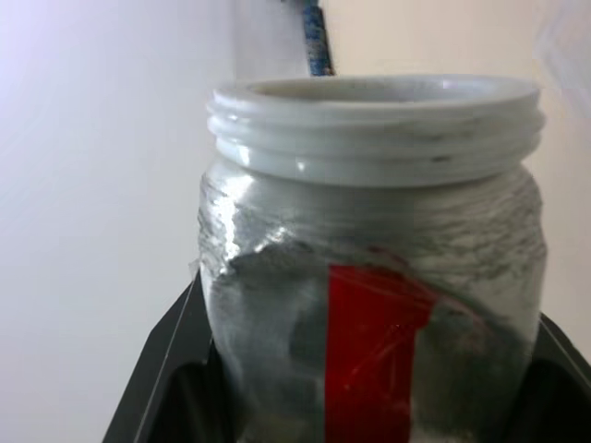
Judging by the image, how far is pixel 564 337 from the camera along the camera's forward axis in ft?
0.214

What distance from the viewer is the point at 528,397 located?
6.3 centimetres

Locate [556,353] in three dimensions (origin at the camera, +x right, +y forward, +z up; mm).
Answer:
(46, 63, -23)

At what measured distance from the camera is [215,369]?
0.199ft

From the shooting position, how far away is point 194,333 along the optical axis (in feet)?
0.208

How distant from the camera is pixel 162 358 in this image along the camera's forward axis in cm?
6.0

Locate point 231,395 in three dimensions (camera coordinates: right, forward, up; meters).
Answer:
(-0.011, 0.062, -0.030)

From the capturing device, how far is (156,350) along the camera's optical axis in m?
0.062

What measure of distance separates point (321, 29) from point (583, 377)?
63.4 centimetres

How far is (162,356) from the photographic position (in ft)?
0.198

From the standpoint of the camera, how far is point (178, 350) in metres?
0.061

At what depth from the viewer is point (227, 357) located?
6.0cm

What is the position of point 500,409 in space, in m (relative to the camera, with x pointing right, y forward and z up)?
(0.036, 0.064, -0.034)
